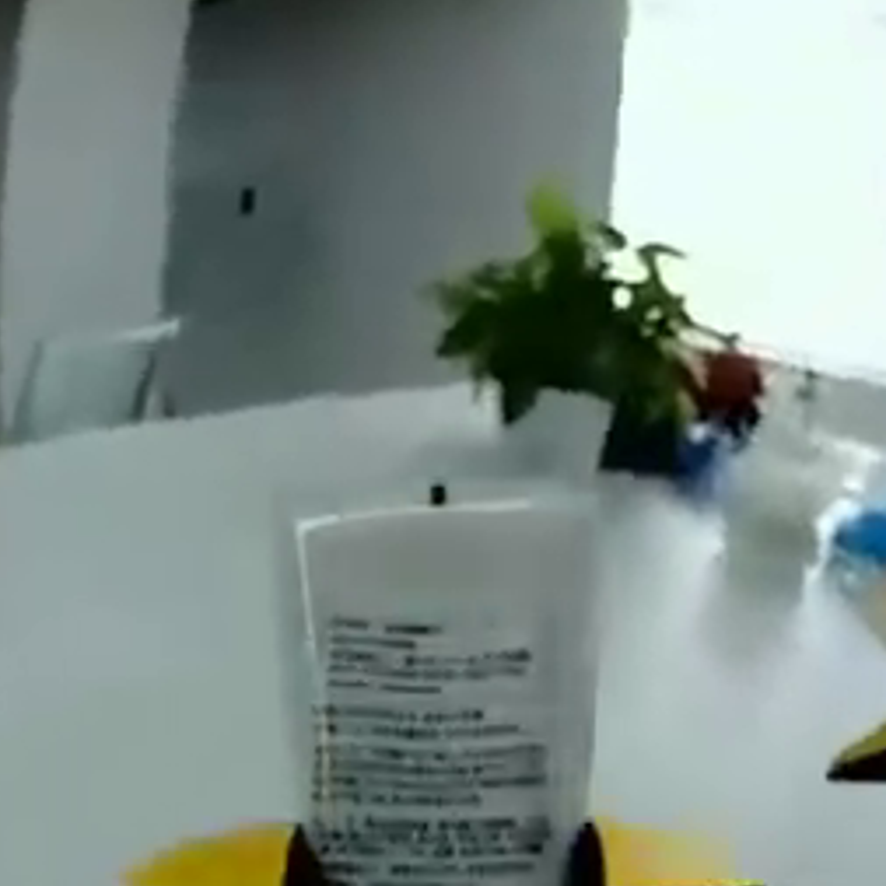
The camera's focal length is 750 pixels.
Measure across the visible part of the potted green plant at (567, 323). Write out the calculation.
Actual span ≈ 33.8 cm
Endpoints: (466, 271), (690, 387)
Span in the image = √((690 - 466)² + (387 - 271)²) = 252 px
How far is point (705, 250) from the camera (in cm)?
209.5
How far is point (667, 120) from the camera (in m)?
2.048
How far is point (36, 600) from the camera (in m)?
0.537
